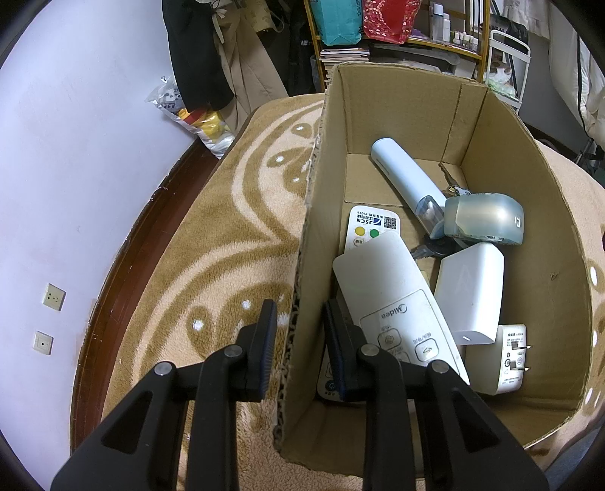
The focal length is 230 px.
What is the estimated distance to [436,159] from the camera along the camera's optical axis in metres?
0.210

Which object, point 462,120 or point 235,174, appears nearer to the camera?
point 462,120

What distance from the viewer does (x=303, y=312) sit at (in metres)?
0.079

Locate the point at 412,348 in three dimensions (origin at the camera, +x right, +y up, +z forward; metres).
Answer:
(0.059, -0.053, 0.103)

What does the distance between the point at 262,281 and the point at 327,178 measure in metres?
0.123

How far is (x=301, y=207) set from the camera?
23.7 cm

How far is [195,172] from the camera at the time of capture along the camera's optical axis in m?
1.041

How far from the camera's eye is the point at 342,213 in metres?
0.200

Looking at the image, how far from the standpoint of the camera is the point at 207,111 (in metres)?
0.765

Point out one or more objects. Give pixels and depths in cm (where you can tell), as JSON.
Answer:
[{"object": "translucent blue-grey case", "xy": [483, 218], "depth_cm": 10.3}, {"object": "tan blanket", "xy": [211, 233], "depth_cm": 24.7}, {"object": "open cardboard box", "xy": [529, 212]}, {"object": "white charger block", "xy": [472, 294], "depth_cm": 10.7}, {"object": "white Midea remote", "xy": [393, 298], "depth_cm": 12.0}, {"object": "plug adapter", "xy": [506, 358]}]

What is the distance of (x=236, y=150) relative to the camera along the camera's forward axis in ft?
1.080

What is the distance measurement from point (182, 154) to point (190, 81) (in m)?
0.416

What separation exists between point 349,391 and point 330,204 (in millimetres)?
97

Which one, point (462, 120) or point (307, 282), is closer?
point (307, 282)

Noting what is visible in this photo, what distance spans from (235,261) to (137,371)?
170 millimetres

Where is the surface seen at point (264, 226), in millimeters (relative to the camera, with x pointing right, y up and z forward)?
(-35, 21, 236)

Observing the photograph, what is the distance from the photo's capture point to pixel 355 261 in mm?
140

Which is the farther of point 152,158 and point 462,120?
point 152,158
